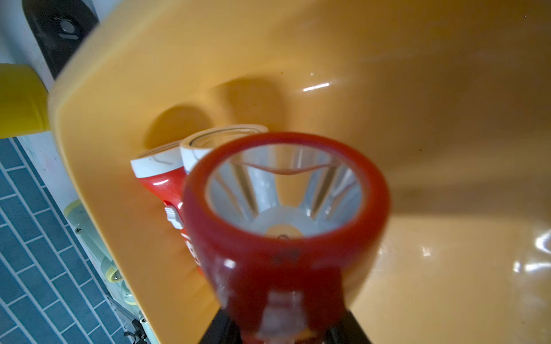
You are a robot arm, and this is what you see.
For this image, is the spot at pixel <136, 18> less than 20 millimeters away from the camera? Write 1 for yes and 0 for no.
0
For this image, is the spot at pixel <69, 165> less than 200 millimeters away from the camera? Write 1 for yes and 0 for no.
1
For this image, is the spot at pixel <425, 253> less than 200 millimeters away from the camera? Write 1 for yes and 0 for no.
1
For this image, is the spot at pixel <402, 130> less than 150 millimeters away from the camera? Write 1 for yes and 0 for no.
1
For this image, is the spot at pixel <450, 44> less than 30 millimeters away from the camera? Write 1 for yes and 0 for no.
0
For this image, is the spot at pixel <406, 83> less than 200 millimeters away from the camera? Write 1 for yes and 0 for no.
1
